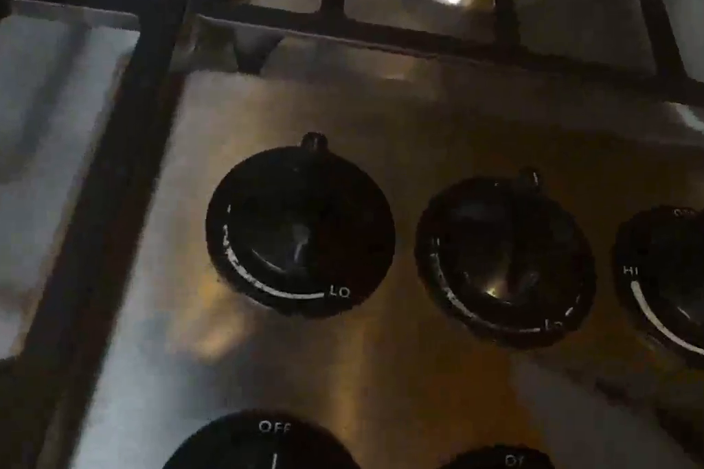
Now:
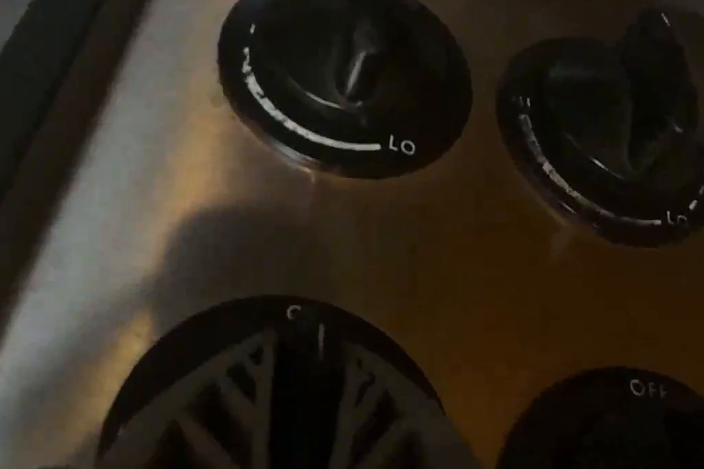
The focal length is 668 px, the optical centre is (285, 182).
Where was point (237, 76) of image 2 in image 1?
[219, 248]
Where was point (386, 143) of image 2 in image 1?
[328, 291]
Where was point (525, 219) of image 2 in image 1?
[433, 336]
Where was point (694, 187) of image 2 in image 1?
[570, 297]
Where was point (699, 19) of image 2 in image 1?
[594, 138]
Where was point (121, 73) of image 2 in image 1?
[138, 253]
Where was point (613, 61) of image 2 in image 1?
[505, 201]
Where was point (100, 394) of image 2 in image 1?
out of view
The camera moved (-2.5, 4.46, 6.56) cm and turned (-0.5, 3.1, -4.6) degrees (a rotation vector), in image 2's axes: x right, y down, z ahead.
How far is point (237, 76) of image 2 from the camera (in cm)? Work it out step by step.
Same point in image 1: (219, 248)
Lens distortion: small
Corrected for the turn = (219, 248) rotated by (0.5, -3.1, 4.6) degrees = (177, 236)
Disparity in y = 236 - 76 = 160 px
Pixels from centre = 236 - 182 = 54 px
Depth = (focal length * move down - pixels from centre * move ahead) / disparity = (668 * 4.46 - 54 * 6.56) / 160 = (2979.28 - 354.24) / 160 = 2625.04 / 160 = 16.4 cm
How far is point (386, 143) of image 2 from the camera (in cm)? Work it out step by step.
Same point in image 1: (328, 291)
Lens distortion: small
Corrected for the turn = (328, 291) rotated by (0.5, -3.1, 4.6) degrees = (283, 286)
Disparity in y = 286 - 143 = 143 px
Pixels from centre = 286 - 182 = 104 px
Depth = (focal length * move down - pixels from centre * move ahead) / disparity = (668 * 4.46 - 104 * 6.56) / 143 = (2979.28 - 682.24) / 143 = 2297.04 / 143 = 16.1 cm
